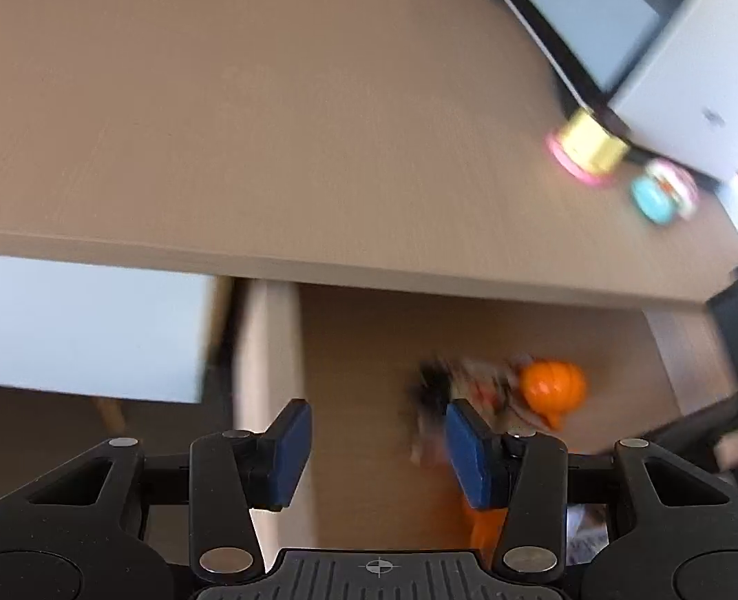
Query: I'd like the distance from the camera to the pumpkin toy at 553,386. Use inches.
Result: Approx. 15.0 inches
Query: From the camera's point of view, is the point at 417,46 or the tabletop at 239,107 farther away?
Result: The point at 417,46
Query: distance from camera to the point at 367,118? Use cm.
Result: Approx. 30.6 centimeters
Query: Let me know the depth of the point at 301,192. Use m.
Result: Approx. 0.251 meters
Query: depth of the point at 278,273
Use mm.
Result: Approx. 229 millimeters
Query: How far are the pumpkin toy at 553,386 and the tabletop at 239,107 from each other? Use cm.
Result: Approx. 30.1 centimeters
